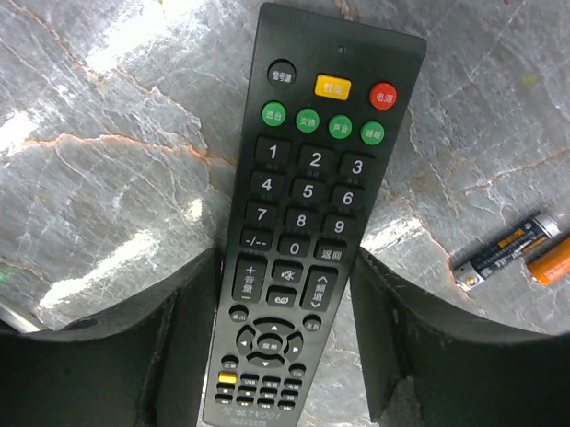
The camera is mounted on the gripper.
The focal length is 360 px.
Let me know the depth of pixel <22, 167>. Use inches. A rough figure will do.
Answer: 5
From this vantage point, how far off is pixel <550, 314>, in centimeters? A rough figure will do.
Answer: 17
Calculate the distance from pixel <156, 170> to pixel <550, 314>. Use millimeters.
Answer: 190
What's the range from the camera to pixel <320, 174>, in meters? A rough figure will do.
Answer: 0.11
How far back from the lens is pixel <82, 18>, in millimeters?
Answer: 106
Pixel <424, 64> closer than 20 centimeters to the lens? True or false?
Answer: true
